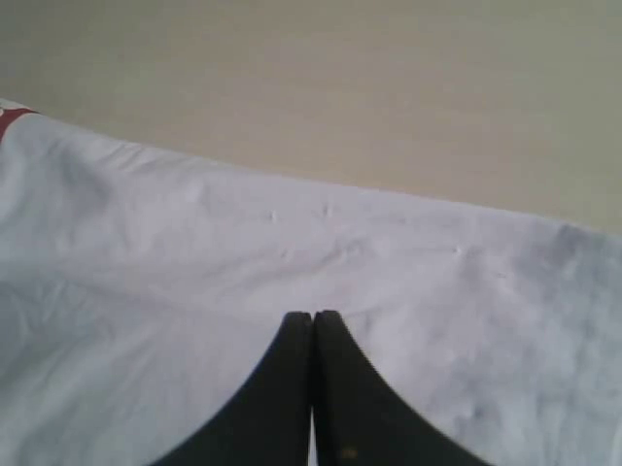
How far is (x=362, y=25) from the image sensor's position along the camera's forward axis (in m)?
0.41

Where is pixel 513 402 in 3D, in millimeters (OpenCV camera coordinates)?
(97, 89, 229)

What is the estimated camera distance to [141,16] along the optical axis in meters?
0.48

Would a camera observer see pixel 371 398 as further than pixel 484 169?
No

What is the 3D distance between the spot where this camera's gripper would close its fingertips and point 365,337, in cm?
14.3

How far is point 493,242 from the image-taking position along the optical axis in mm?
278

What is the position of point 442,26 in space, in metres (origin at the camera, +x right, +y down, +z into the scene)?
(0.110, -0.154, 0.397)

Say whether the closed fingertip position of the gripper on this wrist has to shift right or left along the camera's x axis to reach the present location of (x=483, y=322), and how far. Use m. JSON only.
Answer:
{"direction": "right", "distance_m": 0.090}

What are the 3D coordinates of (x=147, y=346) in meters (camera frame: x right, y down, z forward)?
(-0.084, 0.069, 0.251)

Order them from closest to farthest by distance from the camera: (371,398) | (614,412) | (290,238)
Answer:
(371,398), (614,412), (290,238)

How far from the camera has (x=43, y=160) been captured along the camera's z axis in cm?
31.7

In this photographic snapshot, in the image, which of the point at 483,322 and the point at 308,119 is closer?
the point at 483,322

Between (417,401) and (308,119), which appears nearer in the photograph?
(417,401)

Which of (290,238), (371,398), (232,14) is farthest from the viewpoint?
(232,14)

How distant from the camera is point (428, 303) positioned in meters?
0.26

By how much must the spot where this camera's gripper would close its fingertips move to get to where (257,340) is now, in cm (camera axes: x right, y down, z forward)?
(-3.0, 3.5, 14.0)

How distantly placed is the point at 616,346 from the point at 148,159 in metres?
0.29

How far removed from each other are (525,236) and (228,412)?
0.803 feet

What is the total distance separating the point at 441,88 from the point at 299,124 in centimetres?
10.9

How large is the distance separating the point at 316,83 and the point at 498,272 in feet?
0.67

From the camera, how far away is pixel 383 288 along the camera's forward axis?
0.27 m

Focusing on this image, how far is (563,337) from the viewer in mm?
243

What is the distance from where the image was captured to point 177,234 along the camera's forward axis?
0.969ft

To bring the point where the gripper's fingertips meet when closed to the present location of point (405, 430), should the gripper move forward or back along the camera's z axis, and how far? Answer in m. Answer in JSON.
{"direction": "back", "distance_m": 0.051}

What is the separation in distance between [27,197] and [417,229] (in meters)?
0.24

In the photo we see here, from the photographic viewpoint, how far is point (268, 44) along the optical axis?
421mm

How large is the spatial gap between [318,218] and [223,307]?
0.08 meters
